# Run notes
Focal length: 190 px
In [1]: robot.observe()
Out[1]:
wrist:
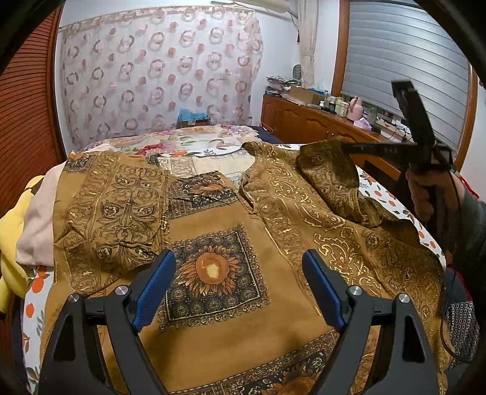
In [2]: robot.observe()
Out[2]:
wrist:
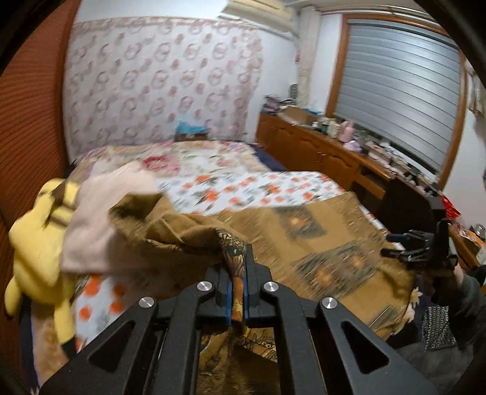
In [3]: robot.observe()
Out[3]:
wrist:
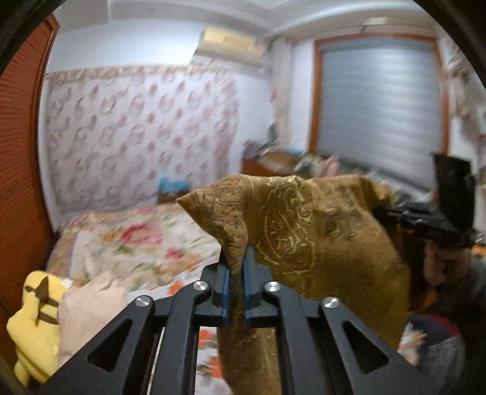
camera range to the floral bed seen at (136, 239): 92.9 centimetres
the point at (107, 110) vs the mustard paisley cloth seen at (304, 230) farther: The point at (107, 110)
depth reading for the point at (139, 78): 145.0 centimetres
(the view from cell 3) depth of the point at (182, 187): 195.7 centimetres
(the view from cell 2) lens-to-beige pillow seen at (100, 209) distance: 23.1 centimetres
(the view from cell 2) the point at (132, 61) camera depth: 130.1 centimetres
